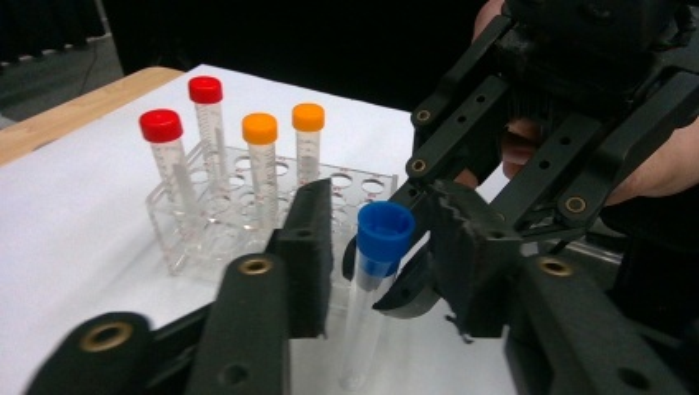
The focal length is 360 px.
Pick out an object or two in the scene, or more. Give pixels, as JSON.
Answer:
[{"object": "clear plastic rack", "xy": [177, 247]}]

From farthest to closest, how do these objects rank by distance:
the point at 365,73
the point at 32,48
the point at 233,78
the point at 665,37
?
the point at 32,48, the point at 365,73, the point at 233,78, the point at 665,37

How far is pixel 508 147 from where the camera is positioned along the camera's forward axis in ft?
0.560

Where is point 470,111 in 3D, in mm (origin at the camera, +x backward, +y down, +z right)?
(-132, -32, 45)

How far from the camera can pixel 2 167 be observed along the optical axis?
1.107 ft

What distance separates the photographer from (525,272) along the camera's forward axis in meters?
0.065

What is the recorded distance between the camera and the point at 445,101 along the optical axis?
0.139m

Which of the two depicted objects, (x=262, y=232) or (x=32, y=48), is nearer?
(x=262, y=232)

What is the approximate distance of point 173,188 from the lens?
21.9 cm

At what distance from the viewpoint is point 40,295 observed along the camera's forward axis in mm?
243

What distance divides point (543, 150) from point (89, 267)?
303 mm

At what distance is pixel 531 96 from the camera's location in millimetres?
132

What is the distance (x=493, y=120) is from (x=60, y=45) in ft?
8.607

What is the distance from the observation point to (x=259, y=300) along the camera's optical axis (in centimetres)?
6.0

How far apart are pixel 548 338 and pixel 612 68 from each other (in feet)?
0.329

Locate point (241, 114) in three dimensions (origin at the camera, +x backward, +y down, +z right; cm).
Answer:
(-45.9, -10.8, -13.9)

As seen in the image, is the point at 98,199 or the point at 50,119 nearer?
the point at 98,199

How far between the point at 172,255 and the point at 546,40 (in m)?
0.253
